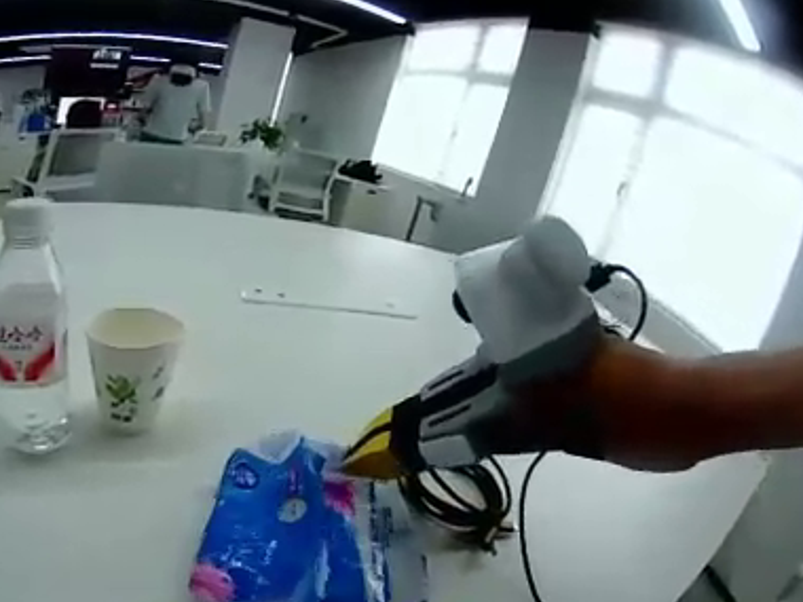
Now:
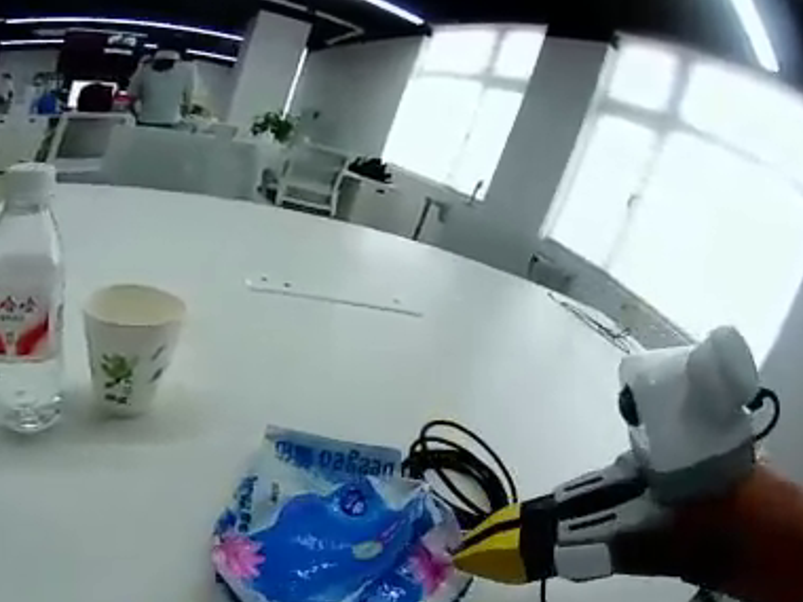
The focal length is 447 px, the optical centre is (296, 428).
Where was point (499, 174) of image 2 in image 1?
[489, 169]
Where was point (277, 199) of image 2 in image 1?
[270, 206]
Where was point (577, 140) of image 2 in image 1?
[565, 131]
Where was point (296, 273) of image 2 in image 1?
[290, 283]
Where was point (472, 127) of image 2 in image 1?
[458, 124]
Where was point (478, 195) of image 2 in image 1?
[469, 191]
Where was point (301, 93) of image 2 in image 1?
[287, 98]
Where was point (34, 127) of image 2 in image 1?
[25, 145]
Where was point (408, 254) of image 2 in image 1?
[401, 257]
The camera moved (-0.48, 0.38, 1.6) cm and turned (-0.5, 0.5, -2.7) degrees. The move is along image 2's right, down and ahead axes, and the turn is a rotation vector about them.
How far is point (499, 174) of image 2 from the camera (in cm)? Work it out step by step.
In image 1: (489, 169)
Lens distortion: too large to triangulate
Estimated depth ~ 277.2 cm
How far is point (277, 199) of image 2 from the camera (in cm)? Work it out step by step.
In image 1: (270, 206)
Lens distortion: too large to triangulate
Estimated depth ~ 304.0 cm
